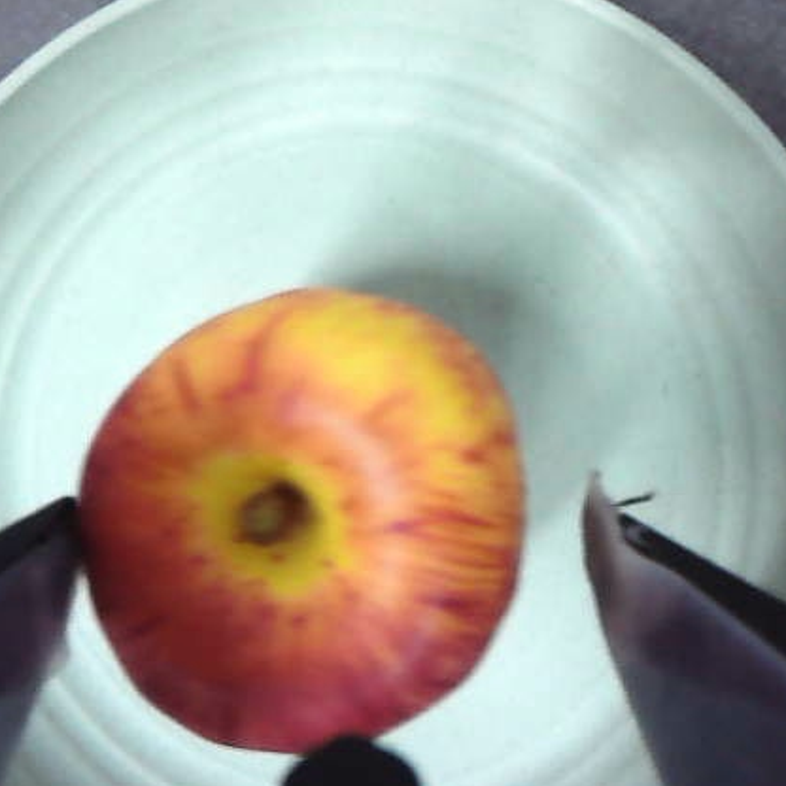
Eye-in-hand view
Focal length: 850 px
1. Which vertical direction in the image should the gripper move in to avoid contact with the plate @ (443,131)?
down
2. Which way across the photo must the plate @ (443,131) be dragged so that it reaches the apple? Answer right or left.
left
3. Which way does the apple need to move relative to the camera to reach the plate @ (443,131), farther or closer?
farther
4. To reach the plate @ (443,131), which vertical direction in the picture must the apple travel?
up
